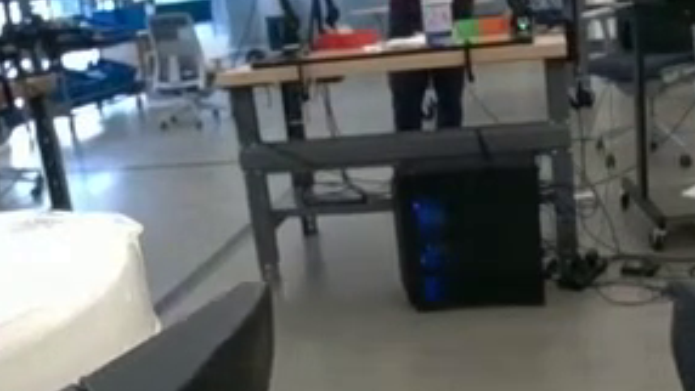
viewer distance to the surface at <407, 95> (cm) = 323
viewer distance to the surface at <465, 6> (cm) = 324
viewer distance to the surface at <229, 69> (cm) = 298
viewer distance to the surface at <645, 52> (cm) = 306
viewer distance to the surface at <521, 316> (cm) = 263
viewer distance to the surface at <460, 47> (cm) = 275
